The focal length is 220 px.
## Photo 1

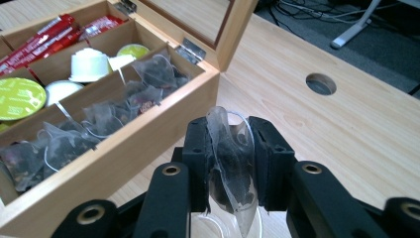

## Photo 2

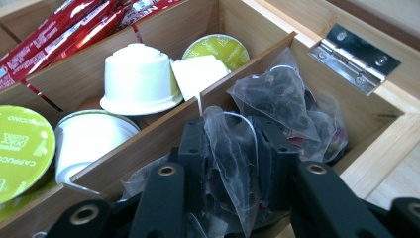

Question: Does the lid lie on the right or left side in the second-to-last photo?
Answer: Left.

